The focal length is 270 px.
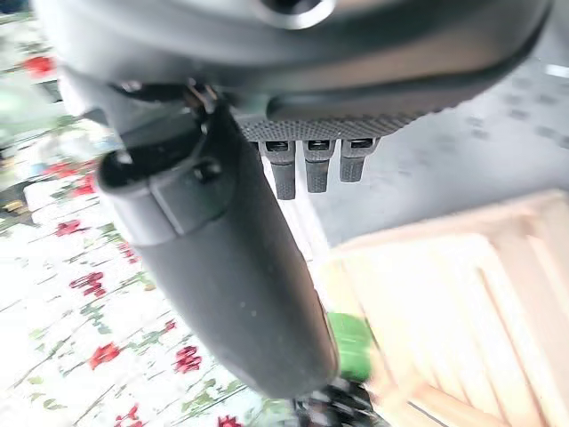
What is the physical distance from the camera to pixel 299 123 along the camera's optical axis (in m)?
0.077

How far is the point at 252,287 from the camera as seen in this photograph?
0.198 ft

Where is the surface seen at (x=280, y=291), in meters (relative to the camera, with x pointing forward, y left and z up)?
(0.064, 0.001, -0.017)

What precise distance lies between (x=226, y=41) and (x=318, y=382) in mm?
90

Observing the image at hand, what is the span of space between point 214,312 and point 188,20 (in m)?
0.055

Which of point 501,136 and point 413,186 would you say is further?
point 413,186

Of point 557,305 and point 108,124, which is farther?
point 557,305

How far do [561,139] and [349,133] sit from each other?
27.2cm

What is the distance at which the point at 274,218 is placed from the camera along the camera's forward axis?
65mm

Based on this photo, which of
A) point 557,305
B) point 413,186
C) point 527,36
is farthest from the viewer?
point 413,186

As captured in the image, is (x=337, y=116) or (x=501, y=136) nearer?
(x=337, y=116)

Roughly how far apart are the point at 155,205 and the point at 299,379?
6.3 cm

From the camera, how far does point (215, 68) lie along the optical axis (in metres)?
0.044

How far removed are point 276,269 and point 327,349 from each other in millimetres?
36

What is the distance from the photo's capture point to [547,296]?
23.2 centimetres

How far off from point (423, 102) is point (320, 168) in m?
0.125

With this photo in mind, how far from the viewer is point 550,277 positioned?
23.6cm

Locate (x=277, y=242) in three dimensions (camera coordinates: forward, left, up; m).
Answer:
(0.065, 0.001, -0.005)

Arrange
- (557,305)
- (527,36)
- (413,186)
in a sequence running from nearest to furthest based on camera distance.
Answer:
(527,36), (557,305), (413,186)

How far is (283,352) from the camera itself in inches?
2.74

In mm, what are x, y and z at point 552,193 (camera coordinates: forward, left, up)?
(252, -259, 26)

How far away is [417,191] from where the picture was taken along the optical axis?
394mm

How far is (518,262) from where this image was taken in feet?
0.771
